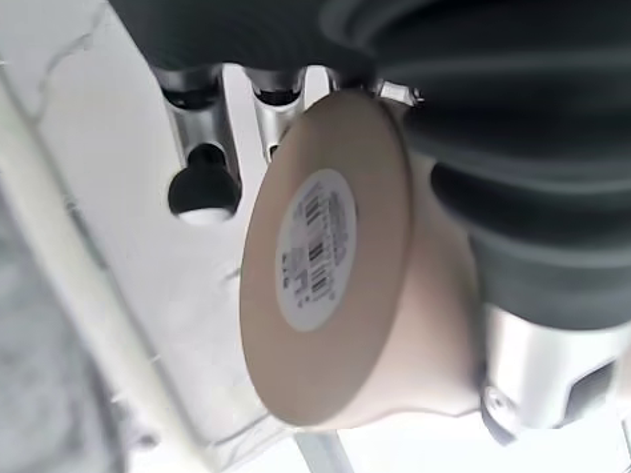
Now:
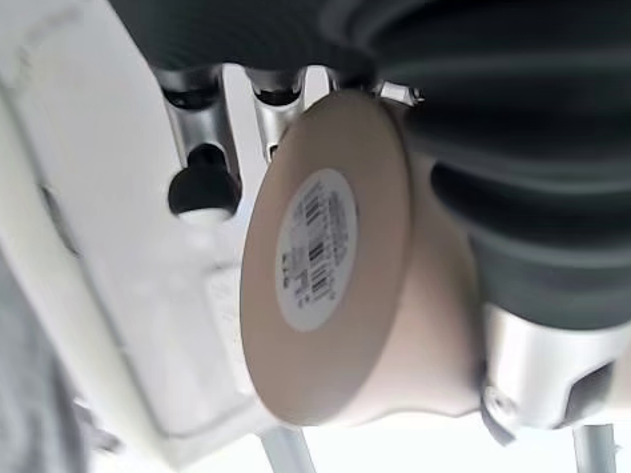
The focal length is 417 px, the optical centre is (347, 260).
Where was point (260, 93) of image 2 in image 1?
on the gripper
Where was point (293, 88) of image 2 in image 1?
on the gripper
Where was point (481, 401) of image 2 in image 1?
on the gripper
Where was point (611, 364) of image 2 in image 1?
on the gripper
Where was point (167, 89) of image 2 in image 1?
on the gripper
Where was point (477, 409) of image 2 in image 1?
on the gripper
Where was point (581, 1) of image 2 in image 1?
on the gripper
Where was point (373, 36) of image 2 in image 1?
on the gripper
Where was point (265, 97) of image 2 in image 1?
on the gripper
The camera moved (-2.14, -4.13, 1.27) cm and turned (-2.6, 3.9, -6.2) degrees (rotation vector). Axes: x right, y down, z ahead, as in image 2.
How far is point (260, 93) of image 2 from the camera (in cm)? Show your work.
In image 1: it moves with the camera, so can't triangulate
Estimated depth ≈ 13.4 cm
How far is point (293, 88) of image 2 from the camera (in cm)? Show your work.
In image 1: it moves with the camera, so can't triangulate
Estimated depth ≈ 13.3 cm
